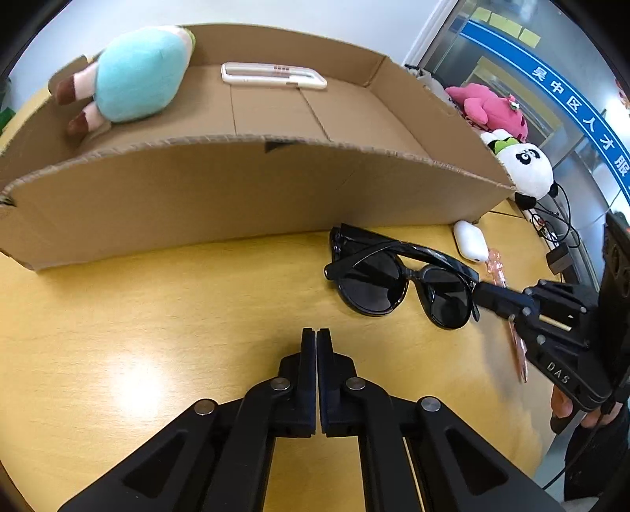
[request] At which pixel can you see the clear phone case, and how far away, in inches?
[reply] I can't spot any clear phone case.
